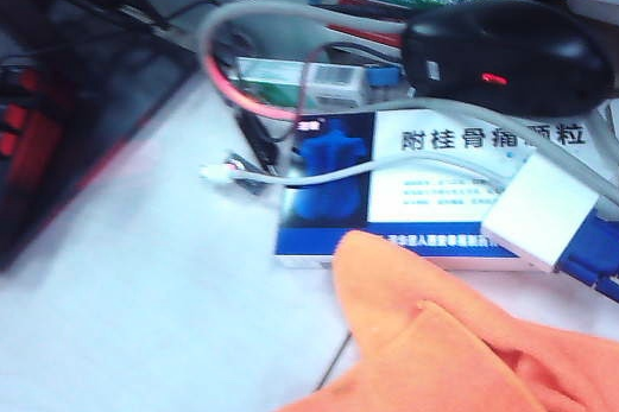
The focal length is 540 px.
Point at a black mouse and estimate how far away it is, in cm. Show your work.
Position in the image: (513, 56)
Edges: (403, 53), (609, 60)
Size in the image = sqrt((609 - 403)^2 + (60 - 53)^2) = 206 px
True size: about 10.4 cm
Depth = focal length * true size / size in the image = 540 * 10.4 / 206 = 27.3 cm
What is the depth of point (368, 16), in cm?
32.6
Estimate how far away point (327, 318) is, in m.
0.307
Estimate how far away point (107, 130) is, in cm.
39.2
